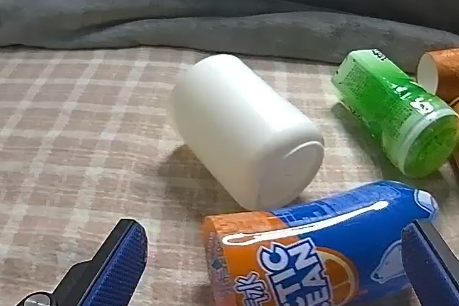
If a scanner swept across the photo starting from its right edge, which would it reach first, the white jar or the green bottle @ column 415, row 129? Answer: The green bottle
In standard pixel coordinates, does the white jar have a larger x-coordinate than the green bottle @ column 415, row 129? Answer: No
